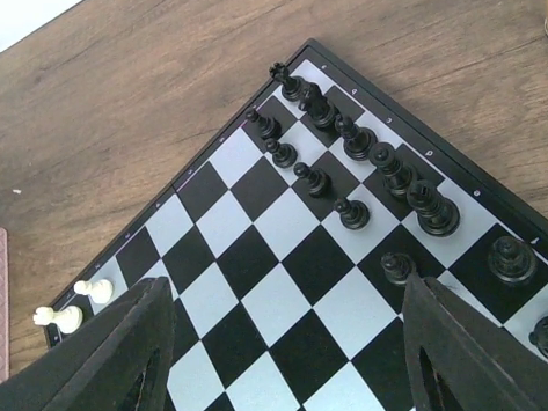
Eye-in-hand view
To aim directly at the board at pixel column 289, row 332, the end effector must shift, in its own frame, down.
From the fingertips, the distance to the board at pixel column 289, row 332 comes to 0.152 metres.
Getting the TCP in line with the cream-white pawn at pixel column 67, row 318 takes 0.147 metres to the left and 0.164 metres down.
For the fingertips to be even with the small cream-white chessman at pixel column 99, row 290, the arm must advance 0.157 metres.
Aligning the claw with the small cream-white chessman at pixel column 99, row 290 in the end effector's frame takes 0.125 metres to the left and 0.145 metres down.
